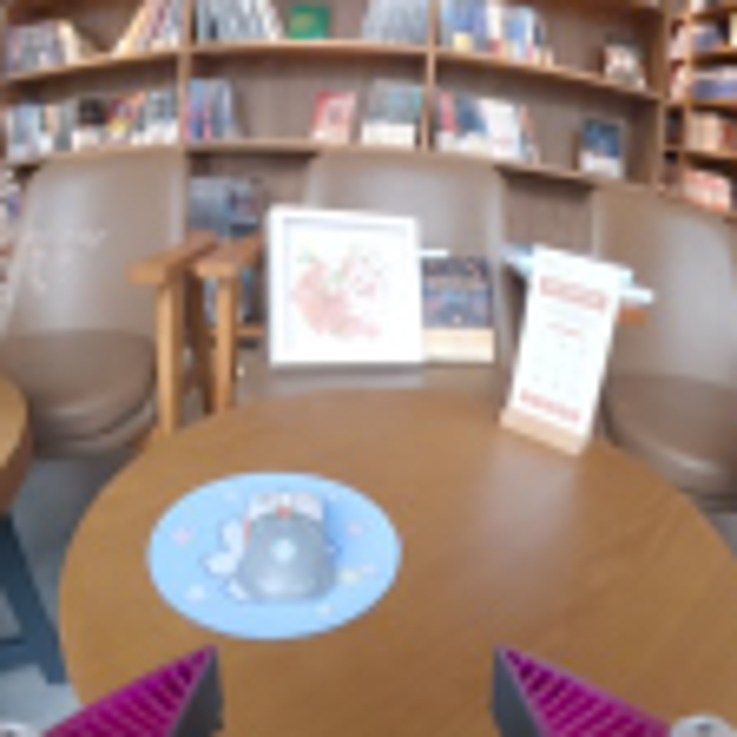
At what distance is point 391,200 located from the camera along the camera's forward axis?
47.51 inches

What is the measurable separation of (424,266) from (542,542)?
30.91 inches

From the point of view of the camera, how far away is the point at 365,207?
47.46 inches

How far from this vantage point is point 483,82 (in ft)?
6.682

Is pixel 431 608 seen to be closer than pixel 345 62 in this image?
Yes

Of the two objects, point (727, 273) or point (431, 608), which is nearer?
point (431, 608)

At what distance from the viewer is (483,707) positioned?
311 mm

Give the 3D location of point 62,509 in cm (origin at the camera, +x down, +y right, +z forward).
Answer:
(32.0, -73.4, 121.1)

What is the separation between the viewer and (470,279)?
1172mm

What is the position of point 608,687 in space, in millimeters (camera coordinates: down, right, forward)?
(212, 166, 323)

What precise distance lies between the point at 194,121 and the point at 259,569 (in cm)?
195.4

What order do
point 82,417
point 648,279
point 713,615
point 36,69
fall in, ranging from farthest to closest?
point 36,69, point 648,279, point 82,417, point 713,615

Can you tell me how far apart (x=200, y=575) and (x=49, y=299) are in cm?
103.4

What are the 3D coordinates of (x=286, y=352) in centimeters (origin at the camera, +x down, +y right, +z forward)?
(-3.1, -14.4, 100.8)

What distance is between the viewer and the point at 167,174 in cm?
119.2

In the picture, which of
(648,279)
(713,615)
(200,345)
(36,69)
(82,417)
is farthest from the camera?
(36,69)

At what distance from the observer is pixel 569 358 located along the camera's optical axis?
61.7 cm

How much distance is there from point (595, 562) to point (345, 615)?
22.5cm

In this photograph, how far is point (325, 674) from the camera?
1.080 ft

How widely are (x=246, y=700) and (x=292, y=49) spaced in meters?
2.055

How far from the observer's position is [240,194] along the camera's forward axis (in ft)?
6.657

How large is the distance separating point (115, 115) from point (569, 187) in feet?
6.104
